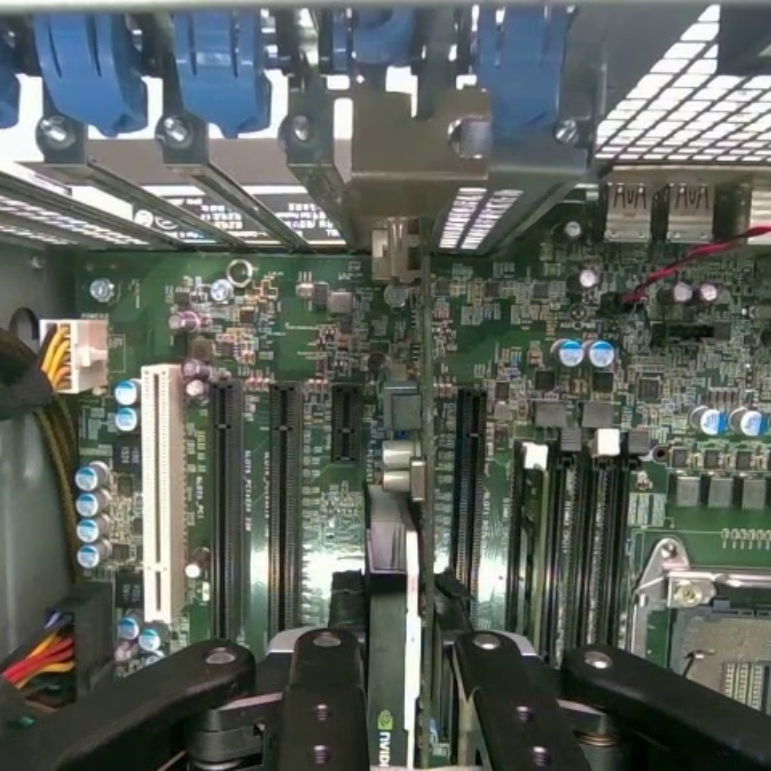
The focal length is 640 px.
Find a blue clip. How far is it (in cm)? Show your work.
Pixel: (220, 63)
Edges: (178, 79), (262, 66)
Apparent size = √((262 - 178)² + (79 - 66)²) = 85 px
Actual size ≈ 1.2 cm
Depth = focal length · actual size / apparent size = 640 · 1.2 / 85 = 9.0 cm
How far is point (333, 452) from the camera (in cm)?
21.3
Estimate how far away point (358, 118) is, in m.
0.098
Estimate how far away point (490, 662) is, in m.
0.099
